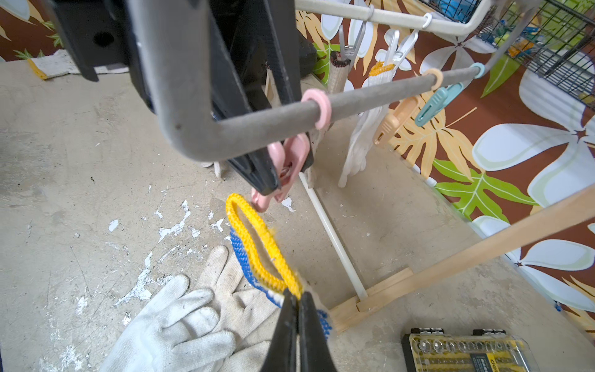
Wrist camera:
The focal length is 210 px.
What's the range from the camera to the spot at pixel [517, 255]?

~45.6 cm

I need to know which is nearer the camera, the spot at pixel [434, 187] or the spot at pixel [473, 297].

The spot at pixel [473, 297]

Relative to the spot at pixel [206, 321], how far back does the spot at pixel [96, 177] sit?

~8.0 cm

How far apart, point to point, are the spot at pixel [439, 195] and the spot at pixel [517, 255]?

~19.2 cm

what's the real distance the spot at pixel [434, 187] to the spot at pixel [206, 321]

~56.6 cm

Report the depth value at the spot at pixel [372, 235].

~40.1 cm

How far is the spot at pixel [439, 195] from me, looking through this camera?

~50.5 cm

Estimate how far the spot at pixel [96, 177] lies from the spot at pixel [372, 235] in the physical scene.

~49.5 cm

